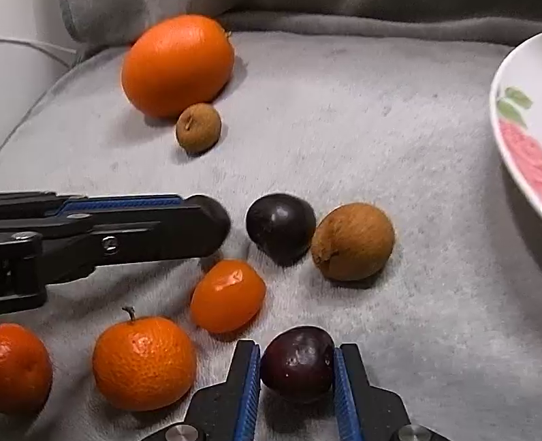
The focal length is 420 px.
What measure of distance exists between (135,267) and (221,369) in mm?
74

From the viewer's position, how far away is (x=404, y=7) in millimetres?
242

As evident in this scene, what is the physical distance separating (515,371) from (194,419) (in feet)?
0.308

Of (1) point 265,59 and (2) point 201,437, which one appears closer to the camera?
(2) point 201,437

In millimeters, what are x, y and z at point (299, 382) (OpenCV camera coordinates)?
(8, 45, 110)

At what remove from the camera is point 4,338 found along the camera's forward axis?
15.2cm

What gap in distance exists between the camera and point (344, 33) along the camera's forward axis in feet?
0.887

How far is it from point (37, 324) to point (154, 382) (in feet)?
0.349

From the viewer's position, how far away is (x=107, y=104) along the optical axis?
32.1cm

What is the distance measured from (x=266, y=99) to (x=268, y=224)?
0.363ft

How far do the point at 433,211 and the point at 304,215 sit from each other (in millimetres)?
50

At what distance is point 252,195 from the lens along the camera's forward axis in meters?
0.194

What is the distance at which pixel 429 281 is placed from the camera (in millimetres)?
136

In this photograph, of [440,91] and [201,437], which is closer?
[201,437]

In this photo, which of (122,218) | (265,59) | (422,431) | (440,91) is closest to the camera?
(422,431)

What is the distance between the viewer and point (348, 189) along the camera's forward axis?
6.89 inches

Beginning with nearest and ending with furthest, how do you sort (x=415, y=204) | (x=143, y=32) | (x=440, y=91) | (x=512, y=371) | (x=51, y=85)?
(x=512, y=371), (x=415, y=204), (x=440, y=91), (x=143, y=32), (x=51, y=85)

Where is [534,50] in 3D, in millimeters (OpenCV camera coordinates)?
(119, -81, 153)

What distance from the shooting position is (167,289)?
17.5 centimetres

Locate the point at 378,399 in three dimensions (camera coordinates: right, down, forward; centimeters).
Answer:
(2.5, 4.1, 8.8)

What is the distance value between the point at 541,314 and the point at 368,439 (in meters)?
0.079

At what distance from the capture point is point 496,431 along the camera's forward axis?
0.318 ft

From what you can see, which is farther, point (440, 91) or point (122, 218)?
point (440, 91)
